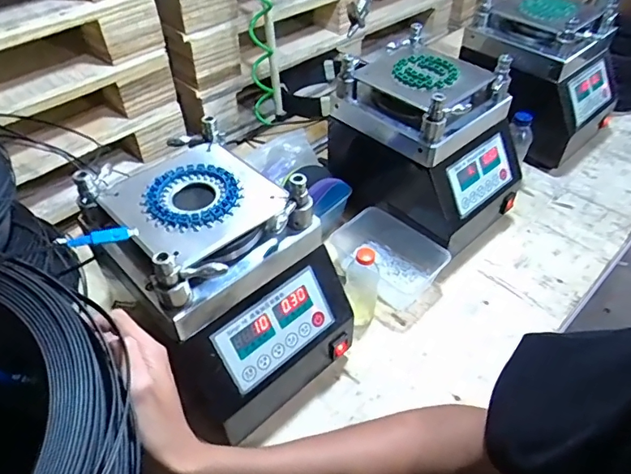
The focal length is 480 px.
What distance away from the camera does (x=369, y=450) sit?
1.255 feet

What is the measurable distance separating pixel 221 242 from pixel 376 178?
499 mm

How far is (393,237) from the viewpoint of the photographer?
0.863m

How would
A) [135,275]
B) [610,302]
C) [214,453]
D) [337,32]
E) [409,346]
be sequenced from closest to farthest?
[214,453] < [135,275] < [409,346] < [337,32] < [610,302]

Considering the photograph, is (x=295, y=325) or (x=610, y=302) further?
(x=610, y=302)

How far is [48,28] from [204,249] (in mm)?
583

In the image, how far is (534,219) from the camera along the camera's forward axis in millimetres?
968

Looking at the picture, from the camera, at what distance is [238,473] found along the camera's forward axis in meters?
0.354

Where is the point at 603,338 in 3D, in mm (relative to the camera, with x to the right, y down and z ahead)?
(220, 77, 362)

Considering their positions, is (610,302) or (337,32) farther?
(610,302)

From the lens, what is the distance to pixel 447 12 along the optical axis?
5.878 ft

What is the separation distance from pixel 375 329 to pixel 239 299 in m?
0.297

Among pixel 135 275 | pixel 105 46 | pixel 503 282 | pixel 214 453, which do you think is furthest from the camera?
pixel 105 46

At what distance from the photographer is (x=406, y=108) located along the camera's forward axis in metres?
0.748

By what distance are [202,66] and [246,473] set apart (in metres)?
0.930

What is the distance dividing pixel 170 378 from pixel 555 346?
309mm

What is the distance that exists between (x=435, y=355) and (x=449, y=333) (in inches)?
2.00

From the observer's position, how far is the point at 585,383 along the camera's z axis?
1.122 feet

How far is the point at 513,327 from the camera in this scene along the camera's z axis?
0.770 metres

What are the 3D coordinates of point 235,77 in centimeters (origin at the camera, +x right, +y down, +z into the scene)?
(-18.9, -37.7, 112.5)

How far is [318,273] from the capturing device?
61.2 cm

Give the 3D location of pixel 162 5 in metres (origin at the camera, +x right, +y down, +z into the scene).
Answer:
(-0.312, -0.472, 0.970)
